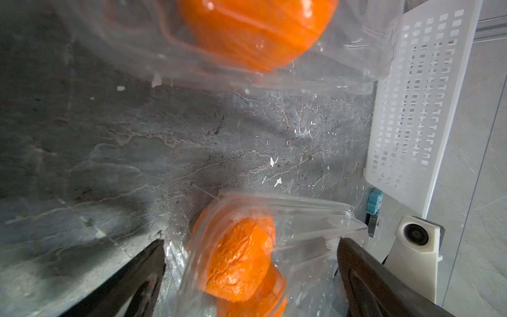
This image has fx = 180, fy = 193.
1. Tell me the sideways distance I'd have to cover to line up with the white perforated basket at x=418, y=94. Report lengths in m. Positive means right.
0.250
2. How far ahead along the tool axis is the white perforated basket from the TCP (m)?
0.214
3. vertical offset, wrist-cam image, gripper line to the white perforated basket
Report lengths in m. Use signs: + is down.
-0.040
